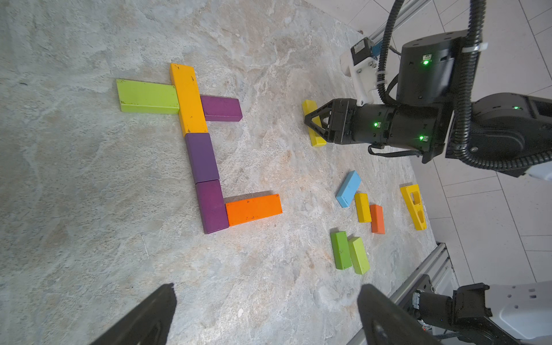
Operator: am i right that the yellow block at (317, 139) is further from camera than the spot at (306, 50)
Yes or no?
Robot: no
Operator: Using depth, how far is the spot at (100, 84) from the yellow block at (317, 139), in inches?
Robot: That's roughly 12.7 inches.
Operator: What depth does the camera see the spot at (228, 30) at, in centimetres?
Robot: The spot at (228, 30) sits about 32.6 centimetres away.
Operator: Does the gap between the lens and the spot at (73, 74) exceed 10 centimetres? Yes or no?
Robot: yes
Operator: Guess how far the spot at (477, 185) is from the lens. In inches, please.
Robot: I'd estimate 22.0 inches.
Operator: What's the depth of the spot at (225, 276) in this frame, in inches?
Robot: The spot at (225, 276) sits about 9.3 inches away.
